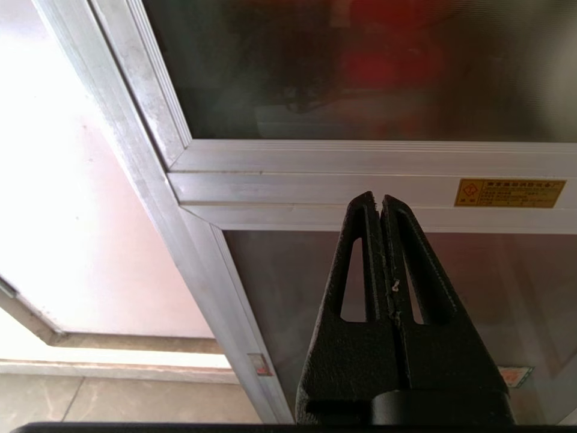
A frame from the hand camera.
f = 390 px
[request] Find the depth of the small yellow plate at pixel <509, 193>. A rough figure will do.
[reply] 350 millimeters
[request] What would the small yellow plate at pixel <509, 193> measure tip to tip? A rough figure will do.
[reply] 93 millimeters
